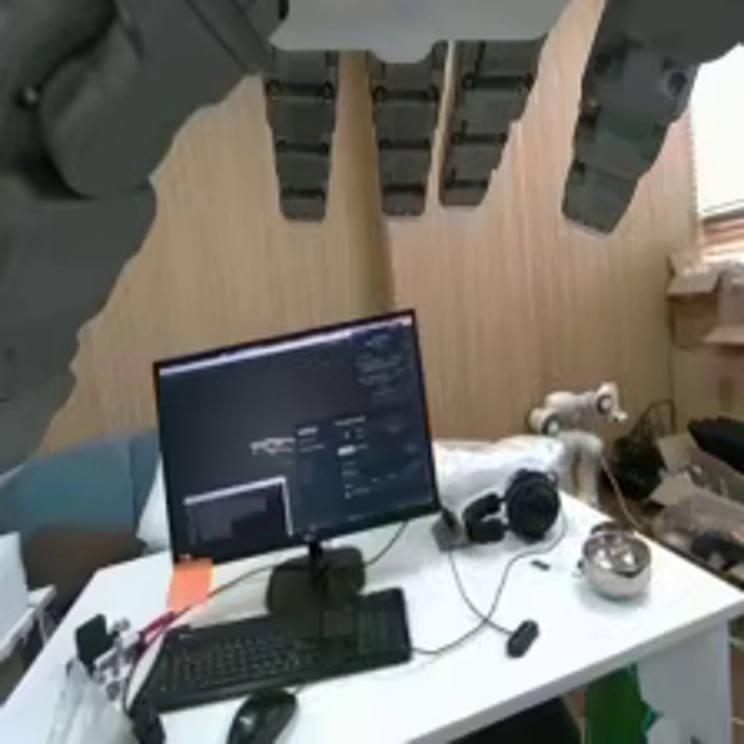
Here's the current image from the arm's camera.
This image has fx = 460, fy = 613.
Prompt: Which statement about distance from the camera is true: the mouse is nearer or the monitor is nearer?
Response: The mouse is nearer

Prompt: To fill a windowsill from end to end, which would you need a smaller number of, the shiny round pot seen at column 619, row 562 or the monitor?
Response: The monitor

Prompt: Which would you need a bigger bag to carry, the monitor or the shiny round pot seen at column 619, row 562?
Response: The monitor

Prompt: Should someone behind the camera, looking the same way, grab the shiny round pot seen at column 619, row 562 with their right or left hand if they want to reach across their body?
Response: Left

